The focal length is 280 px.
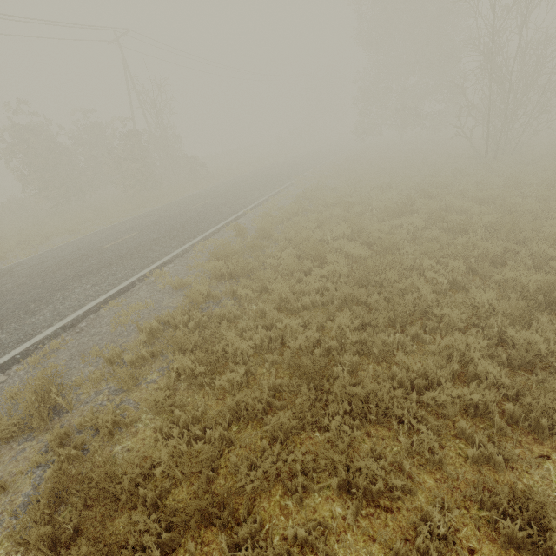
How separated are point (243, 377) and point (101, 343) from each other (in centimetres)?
355

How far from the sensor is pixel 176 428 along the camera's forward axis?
388cm

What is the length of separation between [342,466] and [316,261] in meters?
5.54

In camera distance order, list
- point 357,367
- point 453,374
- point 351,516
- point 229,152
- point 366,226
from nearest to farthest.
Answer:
1. point 351,516
2. point 453,374
3. point 357,367
4. point 366,226
5. point 229,152

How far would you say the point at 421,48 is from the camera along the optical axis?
996 inches

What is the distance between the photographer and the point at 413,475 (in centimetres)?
320

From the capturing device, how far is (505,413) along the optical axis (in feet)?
12.2

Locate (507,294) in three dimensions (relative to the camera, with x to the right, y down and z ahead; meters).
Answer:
(4.66, 0.33, 5.63)

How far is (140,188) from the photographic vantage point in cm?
2212

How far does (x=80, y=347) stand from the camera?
6012 mm

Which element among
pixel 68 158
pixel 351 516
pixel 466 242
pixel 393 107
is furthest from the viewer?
pixel 393 107

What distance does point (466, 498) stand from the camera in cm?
299

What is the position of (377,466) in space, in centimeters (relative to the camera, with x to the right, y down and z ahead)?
(107, 202, 299)

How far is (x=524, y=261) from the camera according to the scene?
643 cm

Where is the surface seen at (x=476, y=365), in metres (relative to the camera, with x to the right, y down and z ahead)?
(2.87, 1.26, 4.02)

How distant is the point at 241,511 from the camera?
10.4 feet

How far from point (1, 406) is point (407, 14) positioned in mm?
34250

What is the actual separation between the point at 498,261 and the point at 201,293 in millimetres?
7325

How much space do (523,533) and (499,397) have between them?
1.58 m

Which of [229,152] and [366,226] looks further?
[229,152]

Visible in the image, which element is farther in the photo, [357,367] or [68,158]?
[68,158]

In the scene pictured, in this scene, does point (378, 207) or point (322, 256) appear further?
point (378, 207)

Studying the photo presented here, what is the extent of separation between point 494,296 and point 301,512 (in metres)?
4.97
